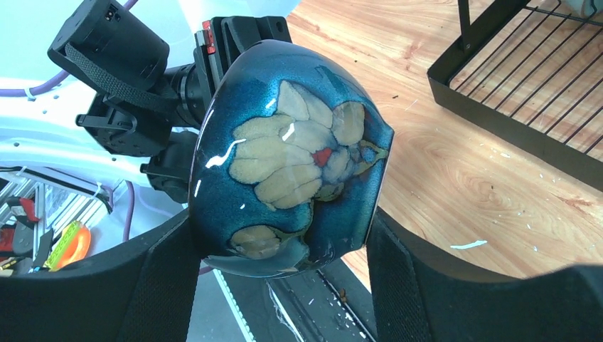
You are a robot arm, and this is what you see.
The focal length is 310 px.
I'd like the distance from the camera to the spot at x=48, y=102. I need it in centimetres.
30.1 cm.
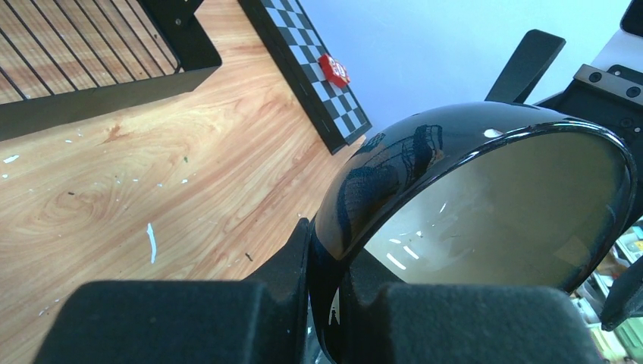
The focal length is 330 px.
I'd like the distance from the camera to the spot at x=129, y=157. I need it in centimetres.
28.3 cm.
